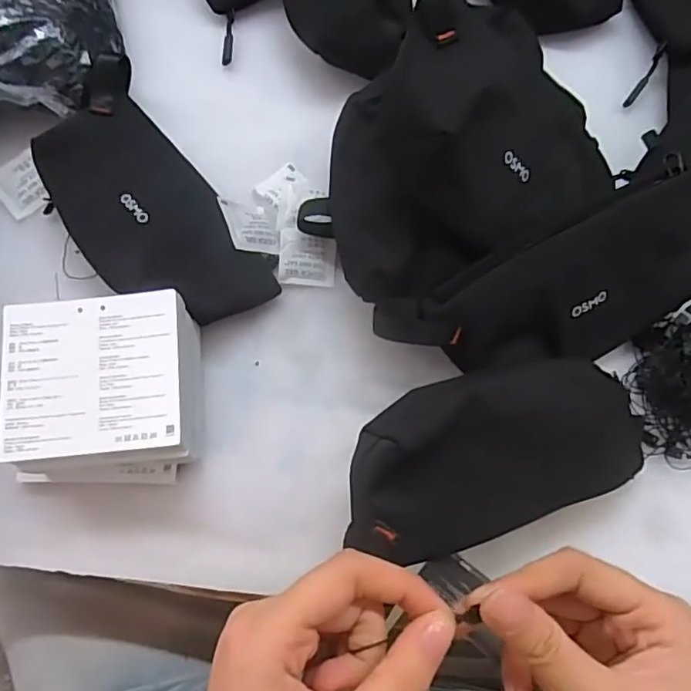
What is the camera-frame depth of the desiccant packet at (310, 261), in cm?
40.0
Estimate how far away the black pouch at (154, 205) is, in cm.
38.8
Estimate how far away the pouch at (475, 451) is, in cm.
32.0
